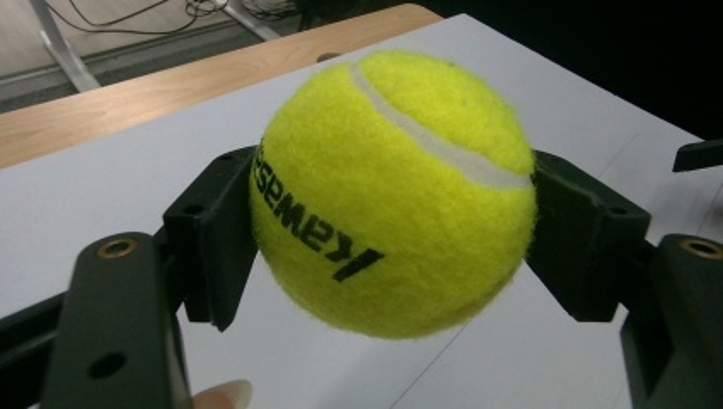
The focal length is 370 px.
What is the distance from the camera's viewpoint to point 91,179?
270 millimetres

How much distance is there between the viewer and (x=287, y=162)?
80 millimetres

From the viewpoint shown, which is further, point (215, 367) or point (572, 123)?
point (572, 123)

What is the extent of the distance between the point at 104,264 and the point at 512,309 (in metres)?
0.251

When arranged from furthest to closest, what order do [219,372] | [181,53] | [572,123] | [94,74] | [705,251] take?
[181,53], [94,74], [572,123], [219,372], [705,251]

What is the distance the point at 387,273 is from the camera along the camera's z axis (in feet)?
0.243

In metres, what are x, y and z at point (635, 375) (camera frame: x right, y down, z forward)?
(0.052, 0.033, 0.070)

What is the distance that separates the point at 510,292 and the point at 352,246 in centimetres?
22.8

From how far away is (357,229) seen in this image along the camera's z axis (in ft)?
0.239

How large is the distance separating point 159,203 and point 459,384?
23.5 cm

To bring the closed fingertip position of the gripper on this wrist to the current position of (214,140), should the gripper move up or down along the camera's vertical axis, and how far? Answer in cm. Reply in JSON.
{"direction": "up", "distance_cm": 5.0}

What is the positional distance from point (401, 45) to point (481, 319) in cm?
37.0

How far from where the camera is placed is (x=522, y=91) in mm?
457

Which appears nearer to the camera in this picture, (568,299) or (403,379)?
(568,299)

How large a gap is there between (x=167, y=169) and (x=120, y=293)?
255 millimetres

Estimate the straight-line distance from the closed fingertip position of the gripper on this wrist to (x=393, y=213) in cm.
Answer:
3.8

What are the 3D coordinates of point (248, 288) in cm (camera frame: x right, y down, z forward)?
(-7.2, 5.4, 23.6)

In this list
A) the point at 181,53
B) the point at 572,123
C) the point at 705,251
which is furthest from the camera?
the point at 181,53

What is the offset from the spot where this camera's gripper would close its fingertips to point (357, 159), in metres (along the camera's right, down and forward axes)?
(-0.005, -0.004, -0.036)

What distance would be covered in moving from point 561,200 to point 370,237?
0.159ft

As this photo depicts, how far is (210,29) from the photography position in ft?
5.820

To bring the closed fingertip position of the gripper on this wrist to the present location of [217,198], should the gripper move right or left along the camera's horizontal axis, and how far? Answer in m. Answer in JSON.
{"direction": "left", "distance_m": 0.036}

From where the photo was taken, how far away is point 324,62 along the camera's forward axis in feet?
1.401

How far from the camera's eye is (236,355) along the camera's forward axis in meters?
0.209

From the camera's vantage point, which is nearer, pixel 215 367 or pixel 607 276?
pixel 607 276

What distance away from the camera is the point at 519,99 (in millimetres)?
442

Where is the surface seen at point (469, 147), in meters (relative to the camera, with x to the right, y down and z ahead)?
(0.021, -0.011, 0.072)
